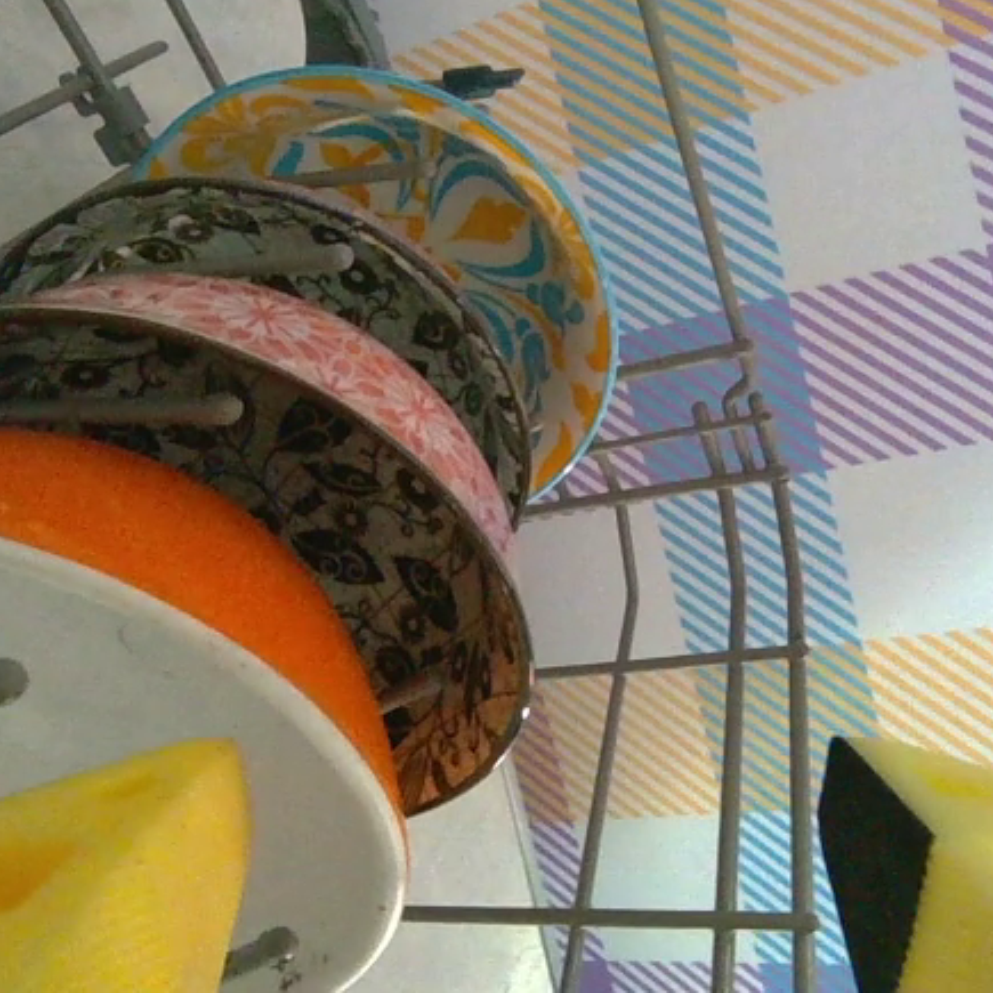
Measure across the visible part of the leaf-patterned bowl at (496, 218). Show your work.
Real span ≈ 10.3 cm
Edges: (238, 85), (613, 387)
Span in pixels = sqrt((613 - 238)^2 + (387 - 85)^2) = 481 px
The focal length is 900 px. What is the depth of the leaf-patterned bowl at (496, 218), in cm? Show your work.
Distance from the camera = focal length * real span / span in pixels = 900 * 10.3 / 481 = 19.3 cm
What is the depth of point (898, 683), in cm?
43.7
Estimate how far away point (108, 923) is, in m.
0.065
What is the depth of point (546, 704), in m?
0.501
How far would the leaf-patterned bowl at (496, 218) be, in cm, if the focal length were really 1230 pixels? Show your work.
Distance from the camera = focal length * real span / span in pixels = 1230 * 10.3 / 481 = 26.3 cm
